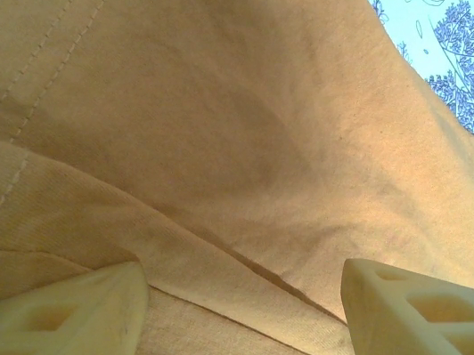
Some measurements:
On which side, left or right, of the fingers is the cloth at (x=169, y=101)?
left
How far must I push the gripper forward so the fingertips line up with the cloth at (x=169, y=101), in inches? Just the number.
1.0
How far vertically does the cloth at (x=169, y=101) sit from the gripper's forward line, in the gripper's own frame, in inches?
up: 1.6
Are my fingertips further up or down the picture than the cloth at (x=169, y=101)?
down
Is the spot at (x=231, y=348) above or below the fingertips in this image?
below
